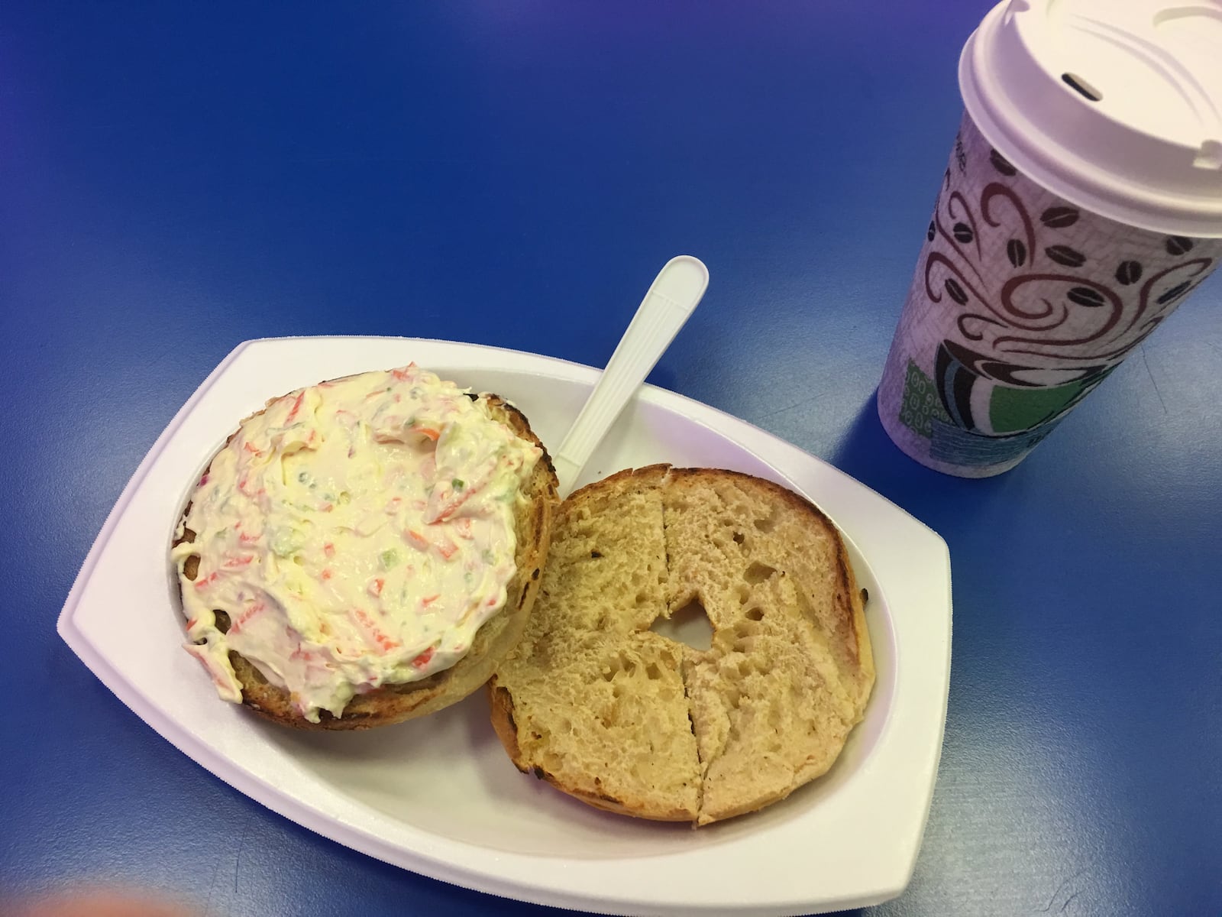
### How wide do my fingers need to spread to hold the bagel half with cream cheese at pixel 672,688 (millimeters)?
110 millimeters

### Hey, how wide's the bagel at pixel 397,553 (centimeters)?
10.8 centimeters

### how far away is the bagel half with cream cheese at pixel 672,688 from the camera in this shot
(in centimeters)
29.6 centimeters

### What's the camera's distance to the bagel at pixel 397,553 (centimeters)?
26.5 centimeters

